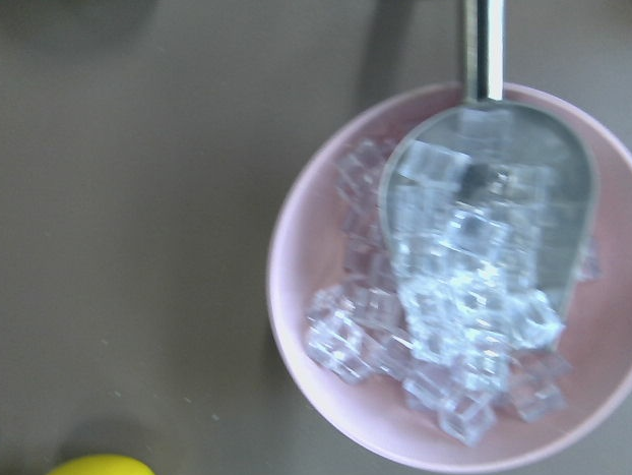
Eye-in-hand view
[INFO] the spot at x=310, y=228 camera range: 28.2cm
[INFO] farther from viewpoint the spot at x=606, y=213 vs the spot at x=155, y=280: the spot at x=155, y=280
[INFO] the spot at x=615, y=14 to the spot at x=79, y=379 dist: 46.3cm
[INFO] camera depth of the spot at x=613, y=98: 32.6cm
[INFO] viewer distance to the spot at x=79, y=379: 34.8cm
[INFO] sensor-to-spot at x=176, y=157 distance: 33.7cm
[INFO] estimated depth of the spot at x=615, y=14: 32.3cm
